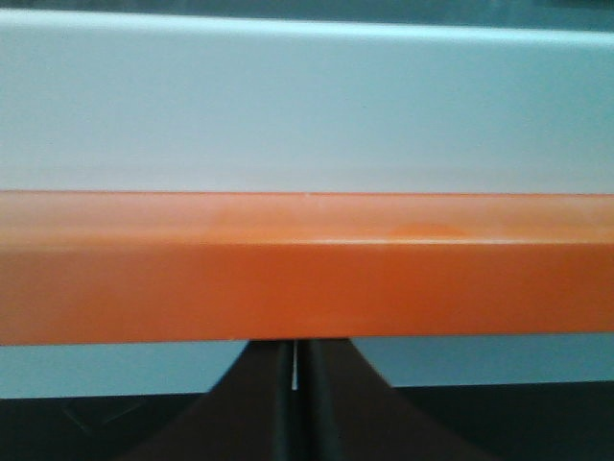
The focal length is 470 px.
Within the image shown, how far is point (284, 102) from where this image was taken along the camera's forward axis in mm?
100

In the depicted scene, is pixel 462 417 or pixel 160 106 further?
pixel 462 417

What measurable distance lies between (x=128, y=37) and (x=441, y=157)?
7.1 centimetres

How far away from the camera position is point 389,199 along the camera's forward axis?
109 mm

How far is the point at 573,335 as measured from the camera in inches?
6.79

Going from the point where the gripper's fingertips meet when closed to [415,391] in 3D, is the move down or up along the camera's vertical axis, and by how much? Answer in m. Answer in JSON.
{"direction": "down", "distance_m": 0.043}

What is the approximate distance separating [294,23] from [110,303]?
0.211ft

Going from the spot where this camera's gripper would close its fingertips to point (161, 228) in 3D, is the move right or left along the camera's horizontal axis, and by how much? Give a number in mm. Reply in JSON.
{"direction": "left", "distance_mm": 26}

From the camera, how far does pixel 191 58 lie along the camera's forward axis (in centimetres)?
9.5

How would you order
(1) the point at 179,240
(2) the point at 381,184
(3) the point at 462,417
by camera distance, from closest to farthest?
(1) the point at 179,240 → (2) the point at 381,184 → (3) the point at 462,417

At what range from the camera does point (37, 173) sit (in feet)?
0.348

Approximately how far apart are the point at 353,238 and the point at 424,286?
0.017m

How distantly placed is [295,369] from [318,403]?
3.0 cm

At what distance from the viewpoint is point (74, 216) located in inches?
3.70

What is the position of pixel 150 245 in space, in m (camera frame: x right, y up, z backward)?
(-0.027, -0.007, -0.086)

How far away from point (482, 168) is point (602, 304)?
1.47 inches

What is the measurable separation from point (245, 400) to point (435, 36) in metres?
0.077

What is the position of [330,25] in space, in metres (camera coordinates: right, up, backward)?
(0.007, 0.037, -0.095)

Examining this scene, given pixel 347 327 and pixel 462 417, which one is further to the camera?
pixel 462 417

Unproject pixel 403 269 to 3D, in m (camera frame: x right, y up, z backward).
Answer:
(0.021, -0.012, -0.091)

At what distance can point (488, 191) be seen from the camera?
11.4 cm

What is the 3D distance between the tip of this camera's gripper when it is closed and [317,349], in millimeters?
30

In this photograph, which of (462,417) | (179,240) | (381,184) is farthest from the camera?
(462,417)

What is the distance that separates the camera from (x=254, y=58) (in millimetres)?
95

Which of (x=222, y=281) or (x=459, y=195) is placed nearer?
(x=222, y=281)

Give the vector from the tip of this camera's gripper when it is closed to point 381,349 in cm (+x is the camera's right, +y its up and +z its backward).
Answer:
(2.9, -1.8, -4.3)

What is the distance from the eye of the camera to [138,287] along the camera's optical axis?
89 millimetres
